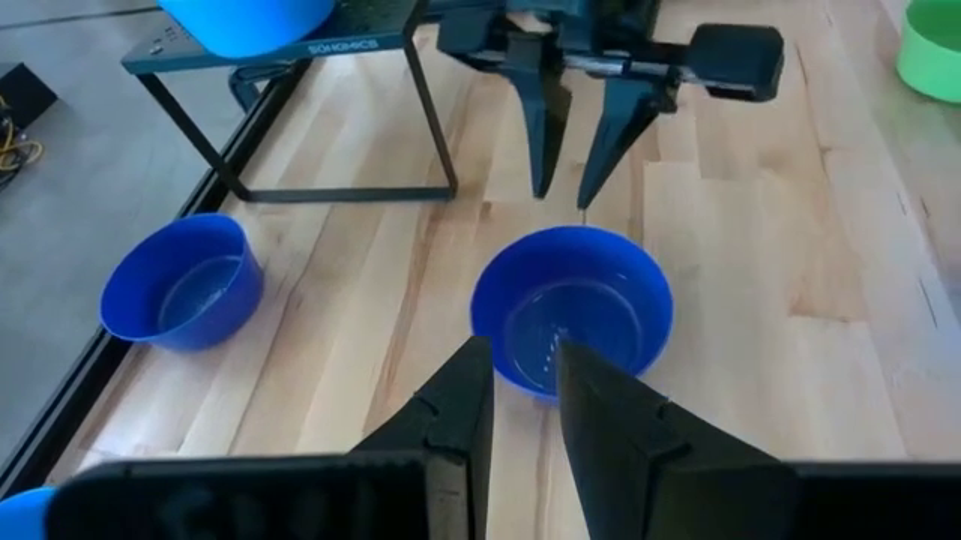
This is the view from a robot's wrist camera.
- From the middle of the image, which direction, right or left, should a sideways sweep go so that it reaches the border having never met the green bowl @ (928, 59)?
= left
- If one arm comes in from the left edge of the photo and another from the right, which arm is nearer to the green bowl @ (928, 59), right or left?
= right
